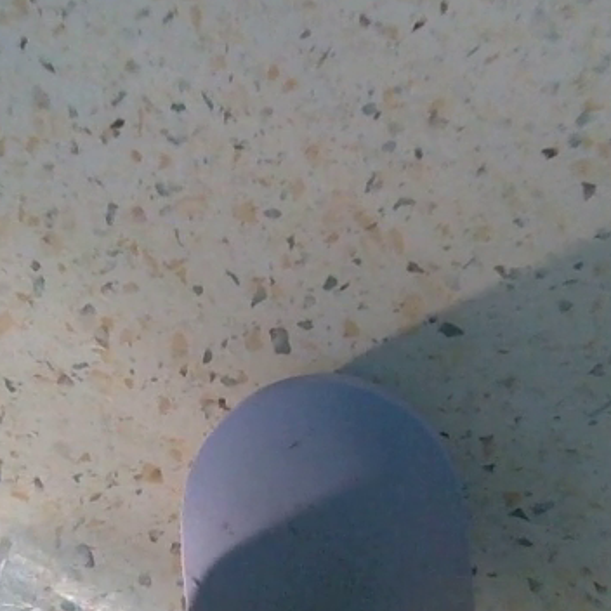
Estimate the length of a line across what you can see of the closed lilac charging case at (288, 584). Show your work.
Physical size ≈ 4.0 cm
Edge pixels: (184, 594), (471, 568)
Size in the image = √((471 − 184)² + (594 − 568)²) = 288 px
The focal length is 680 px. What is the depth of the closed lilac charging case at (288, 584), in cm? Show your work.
Depth = focal length × physical size ÷ size in the image = 680 × 4.0 ÷ 288 = 9.4 cm
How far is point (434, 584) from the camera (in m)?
0.092
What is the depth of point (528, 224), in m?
0.110
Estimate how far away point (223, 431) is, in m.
0.093
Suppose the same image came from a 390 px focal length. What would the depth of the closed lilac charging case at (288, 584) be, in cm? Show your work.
Depth = focal length × physical size ÷ size in the image = 390 × 4.0 ÷ 288 = 5.4 cm
